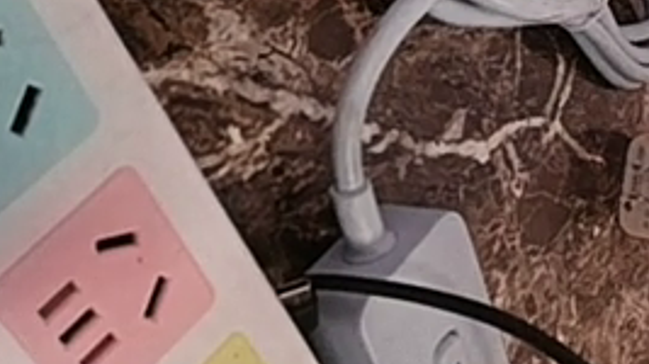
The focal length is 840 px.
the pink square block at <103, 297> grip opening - 3.3 cm
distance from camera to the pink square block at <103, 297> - 13.9 cm
